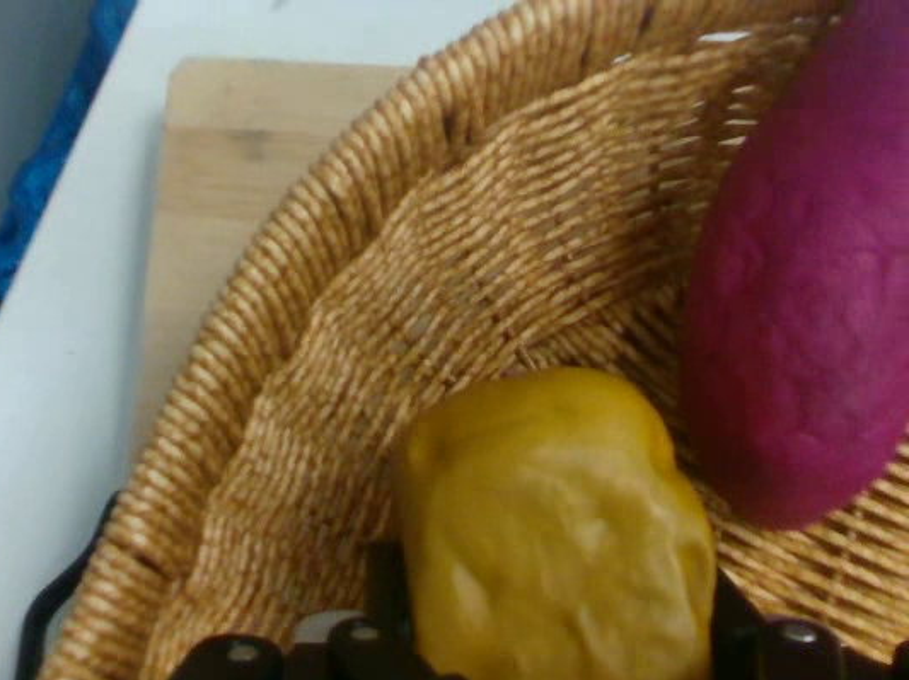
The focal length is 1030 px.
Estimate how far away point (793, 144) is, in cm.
18.5
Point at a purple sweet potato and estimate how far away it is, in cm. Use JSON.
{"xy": [797, 307], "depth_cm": 18.5}
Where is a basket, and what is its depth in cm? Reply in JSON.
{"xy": [497, 225], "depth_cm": 21.7}
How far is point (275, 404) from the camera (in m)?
0.20
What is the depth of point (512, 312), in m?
0.23
